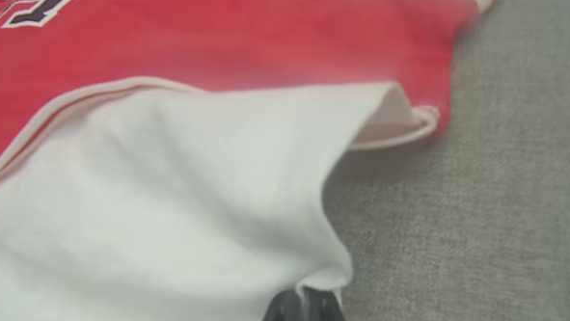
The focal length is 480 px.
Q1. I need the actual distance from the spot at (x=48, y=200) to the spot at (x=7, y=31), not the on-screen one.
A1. 102 millimeters.

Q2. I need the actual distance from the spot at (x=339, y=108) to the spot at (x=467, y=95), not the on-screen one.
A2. 57 millimeters.

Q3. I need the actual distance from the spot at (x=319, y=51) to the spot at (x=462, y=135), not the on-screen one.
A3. 47 millimeters.

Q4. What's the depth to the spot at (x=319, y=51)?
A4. 144 millimeters.

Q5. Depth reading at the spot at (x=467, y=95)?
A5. 133 millimeters.

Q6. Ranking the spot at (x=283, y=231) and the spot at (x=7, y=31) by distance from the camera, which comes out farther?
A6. The spot at (x=7, y=31).

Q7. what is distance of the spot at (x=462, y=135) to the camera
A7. 127 millimeters.

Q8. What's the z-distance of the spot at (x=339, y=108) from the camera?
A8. 92 millimeters.

